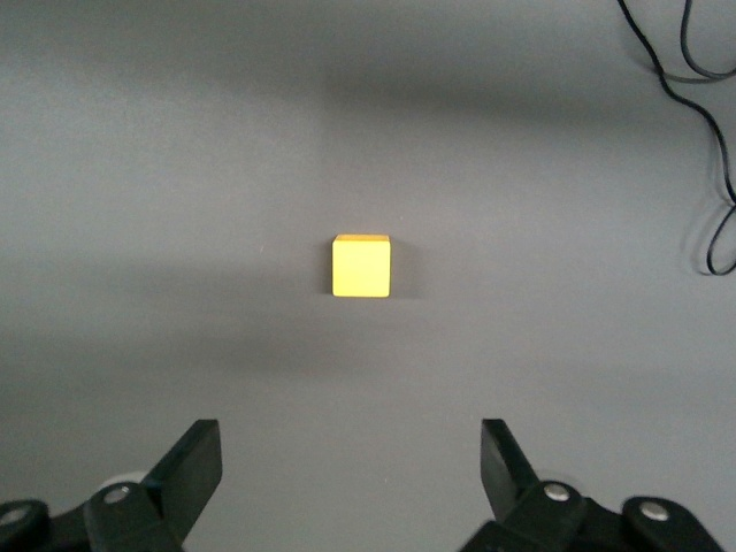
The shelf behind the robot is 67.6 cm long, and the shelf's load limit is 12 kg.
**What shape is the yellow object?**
It is shaped like a cube.

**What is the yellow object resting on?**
It is resting on a plain grey surface.

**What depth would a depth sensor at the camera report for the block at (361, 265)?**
39 cm

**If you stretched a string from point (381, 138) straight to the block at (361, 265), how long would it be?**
12 cm

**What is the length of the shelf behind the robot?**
The shelf behind the robot is 67.6 cm long.

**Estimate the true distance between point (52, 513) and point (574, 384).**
60 cm

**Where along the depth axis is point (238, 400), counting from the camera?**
47 cm

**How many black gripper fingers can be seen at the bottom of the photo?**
There are two black gripper fingers.

